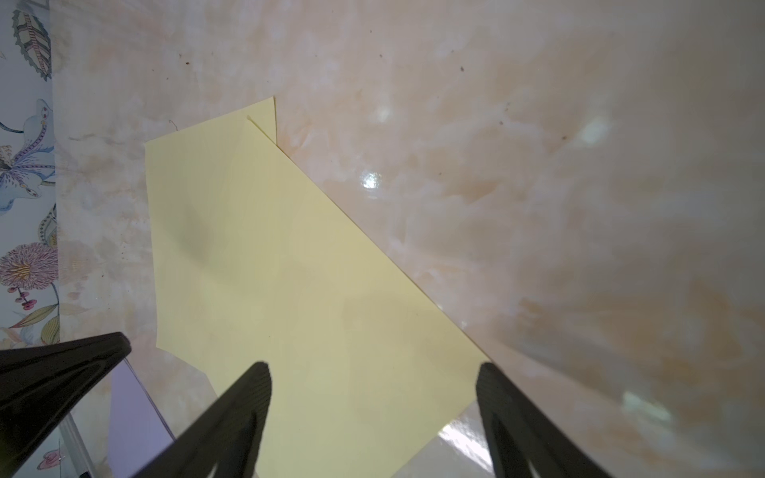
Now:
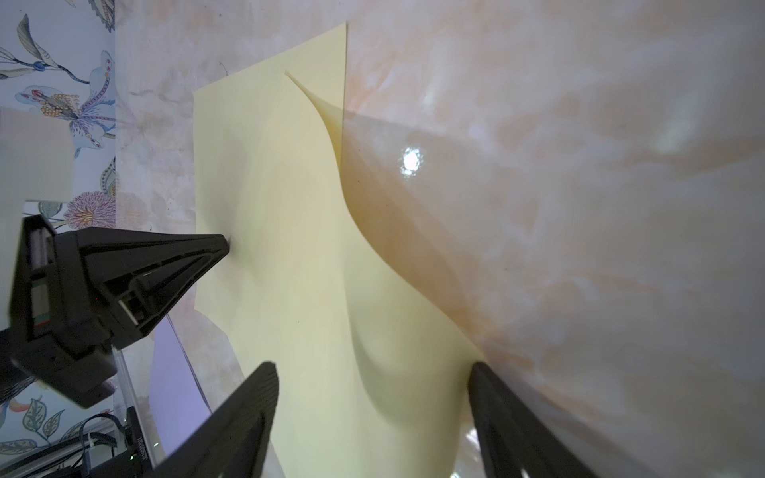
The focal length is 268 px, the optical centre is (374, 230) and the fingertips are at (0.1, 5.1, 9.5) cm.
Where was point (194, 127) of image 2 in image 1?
[146, 173]
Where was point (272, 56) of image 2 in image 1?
[217, 116]
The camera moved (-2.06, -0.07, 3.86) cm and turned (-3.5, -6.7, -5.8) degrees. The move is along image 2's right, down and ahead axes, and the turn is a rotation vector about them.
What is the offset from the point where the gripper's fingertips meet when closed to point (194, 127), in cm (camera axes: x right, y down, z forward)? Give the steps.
Match in image 1: (146, 173)
Lens distortion: small, but non-square pixels can throw off triangulation
Depth by eye ≈ 24.7 cm
Right of the camera ≈ -16.6 cm
Down from the camera ≈ -8.9 cm
Offset = (right, down, depth) − fingertips = (-16.6, -8.9, 24.7) − (0.1, 5.1, 9.5) = (-16.7, -14.0, 15.2) cm
Would closing now pinch that exact spot? no
